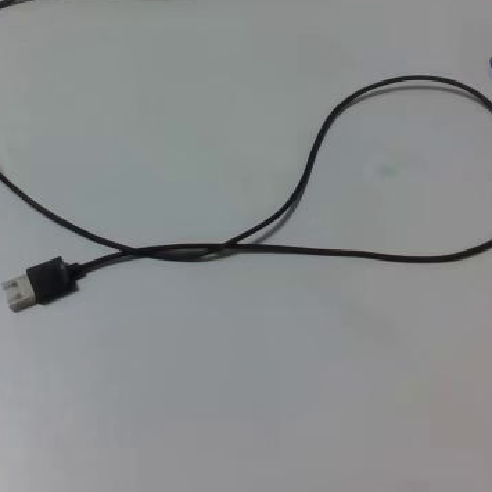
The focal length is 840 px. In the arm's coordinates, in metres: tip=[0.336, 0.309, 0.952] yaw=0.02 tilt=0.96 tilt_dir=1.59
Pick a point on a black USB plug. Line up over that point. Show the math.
Black USB plug: pixel (36, 284)
Where the gripper would land: below the picture
Error right in the picture ≈ -0.058 m
Error up in the picture ≈ 0.106 m
Picture right, in the arm's axes = (cos(yaw), sin(yaw)) = (cos(0.02), sin(0.02)) = (1.000, 0.020)
Picture up, in the arm's axes = (-sin(yaw), cos(yaw)) = (-0.020, 1.000)
Move = error right × picture right + error up × picture up = -0.058 × (1.000, 0.020) + 0.106 × (-0.020, 1.000) = (-0.060, 0.105) m
New position = tip + move = (0.336, 0.309) + (-0.060, 0.105) = (0.276, 0.414) m
Distance to move = √((-0.060)² + 0.105²) = 0.121 m
Lined up before moving (within 0.02 m)? 0.121 ≥ 0.02, so no
